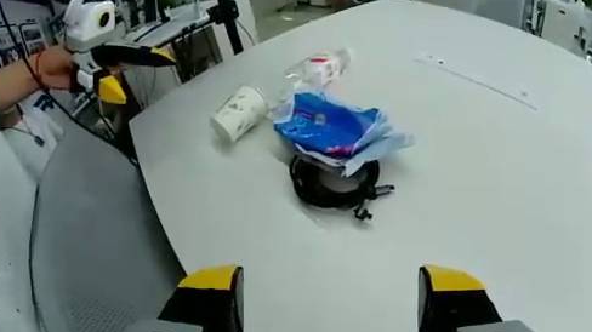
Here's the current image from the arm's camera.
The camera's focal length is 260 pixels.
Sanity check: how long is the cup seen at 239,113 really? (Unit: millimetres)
94 mm
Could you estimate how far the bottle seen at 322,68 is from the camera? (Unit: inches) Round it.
17 in
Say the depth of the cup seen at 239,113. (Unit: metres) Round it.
0.37 m
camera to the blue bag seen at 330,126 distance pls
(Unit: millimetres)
323 mm
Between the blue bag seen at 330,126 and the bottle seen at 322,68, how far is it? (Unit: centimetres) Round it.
16 cm
